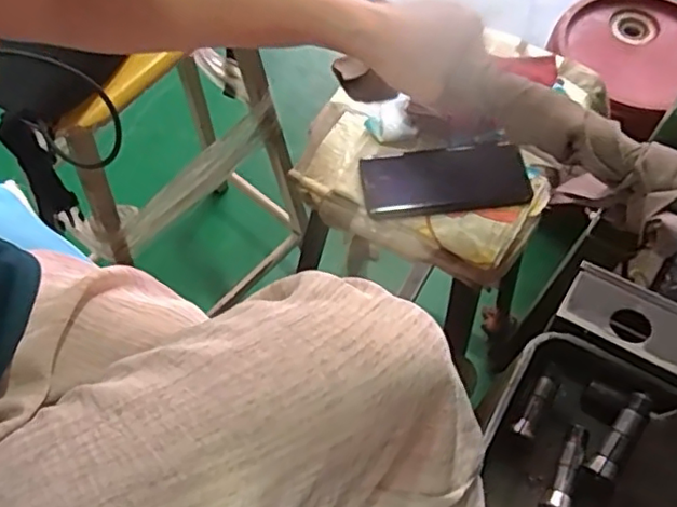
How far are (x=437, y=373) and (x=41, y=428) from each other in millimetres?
213

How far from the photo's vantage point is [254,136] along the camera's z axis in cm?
99.4

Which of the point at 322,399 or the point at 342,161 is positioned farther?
the point at 342,161

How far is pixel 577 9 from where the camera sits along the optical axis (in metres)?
1.284

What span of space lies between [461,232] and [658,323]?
18.3 cm

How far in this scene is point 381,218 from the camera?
657 millimetres

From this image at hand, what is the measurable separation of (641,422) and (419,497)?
0.252 meters

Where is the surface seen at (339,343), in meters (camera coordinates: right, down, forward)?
(0.000, 0.046, 0.336)

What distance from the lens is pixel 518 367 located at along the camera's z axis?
558 mm

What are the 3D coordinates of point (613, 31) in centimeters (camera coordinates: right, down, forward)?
(50.4, -40.7, 126.5)

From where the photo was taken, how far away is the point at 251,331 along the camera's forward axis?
1.157 ft

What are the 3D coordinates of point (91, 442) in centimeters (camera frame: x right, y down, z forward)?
(-12.6, 9.6, 32.7)

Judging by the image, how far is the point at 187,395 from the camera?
13.04 inches

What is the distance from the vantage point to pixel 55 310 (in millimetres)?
393

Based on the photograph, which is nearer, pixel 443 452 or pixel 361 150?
pixel 443 452

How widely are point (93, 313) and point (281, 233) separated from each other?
101.7cm

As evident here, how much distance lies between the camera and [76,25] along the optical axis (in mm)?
364

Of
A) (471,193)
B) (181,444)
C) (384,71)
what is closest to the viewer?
(181,444)

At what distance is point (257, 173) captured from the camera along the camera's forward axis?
142.0cm

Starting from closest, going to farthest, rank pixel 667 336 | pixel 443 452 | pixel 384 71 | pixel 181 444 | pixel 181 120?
pixel 181 444 → pixel 443 452 → pixel 384 71 → pixel 667 336 → pixel 181 120

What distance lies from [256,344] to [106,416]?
0.087 m

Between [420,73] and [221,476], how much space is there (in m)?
0.289

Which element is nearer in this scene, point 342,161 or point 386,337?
point 386,337
